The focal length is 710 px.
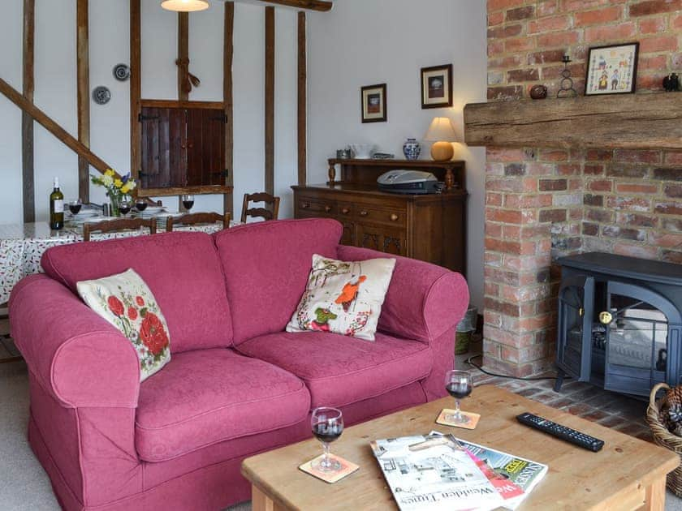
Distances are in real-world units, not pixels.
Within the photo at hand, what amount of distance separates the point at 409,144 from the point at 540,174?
1.70 meters

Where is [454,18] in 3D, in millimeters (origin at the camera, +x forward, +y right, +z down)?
(5016, 801, -1679)

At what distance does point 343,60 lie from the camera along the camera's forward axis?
630 cm

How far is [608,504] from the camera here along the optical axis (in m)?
1.85

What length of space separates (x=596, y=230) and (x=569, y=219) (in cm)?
16

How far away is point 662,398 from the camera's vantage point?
304cm

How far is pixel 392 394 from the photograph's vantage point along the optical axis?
301cm

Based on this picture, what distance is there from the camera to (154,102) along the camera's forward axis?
6207 mm

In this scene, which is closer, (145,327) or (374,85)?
(145,327)

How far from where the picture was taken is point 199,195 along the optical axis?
6.59m

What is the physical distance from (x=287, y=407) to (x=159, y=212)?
2.71 metres

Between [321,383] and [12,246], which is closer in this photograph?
[321,383]

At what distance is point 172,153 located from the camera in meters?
6.38

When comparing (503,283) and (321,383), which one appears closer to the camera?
(321,383)

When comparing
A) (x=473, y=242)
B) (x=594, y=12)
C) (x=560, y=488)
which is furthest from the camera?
(x=473, y=242)

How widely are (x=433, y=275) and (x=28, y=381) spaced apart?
2399 millimetres

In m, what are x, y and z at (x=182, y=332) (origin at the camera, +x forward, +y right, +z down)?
(3.01, -0.67, 0.33)

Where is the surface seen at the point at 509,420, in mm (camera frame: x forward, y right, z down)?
(2309, 548, 538)

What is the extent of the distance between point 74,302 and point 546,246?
8.36 ft

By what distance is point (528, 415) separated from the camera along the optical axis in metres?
2.30

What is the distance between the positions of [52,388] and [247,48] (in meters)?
5.05

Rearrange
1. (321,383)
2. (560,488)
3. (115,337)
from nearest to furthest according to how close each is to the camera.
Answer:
(560,488) < (115,337) < (321,383)

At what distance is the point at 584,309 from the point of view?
3420mm
